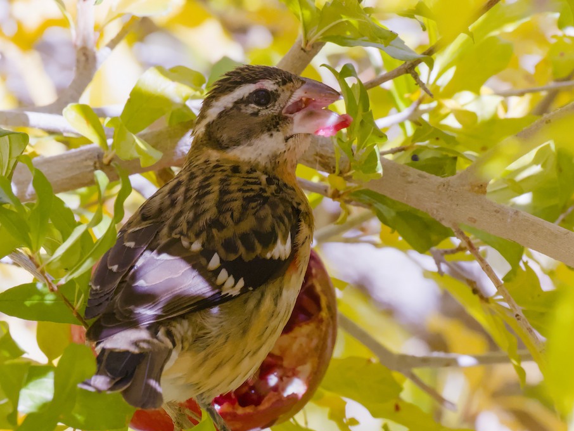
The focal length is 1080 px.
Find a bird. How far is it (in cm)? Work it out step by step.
Location: (213, 251)
Opposite edges: (143, 406), (293, 75)
Size in the image = sqrt((293 - 143)**2 + (406 - 75)**2) = 363 px
Physical size ~ 14.8 cm
Distance from the camera = focal length * physical size / size in the image = 1080 * 14.8 / 363 = 44.0 cm
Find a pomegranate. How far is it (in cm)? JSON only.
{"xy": [275, 369], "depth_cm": 46.2}
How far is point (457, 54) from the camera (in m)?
0.499
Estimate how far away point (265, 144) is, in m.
0.526
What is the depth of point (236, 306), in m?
0.438
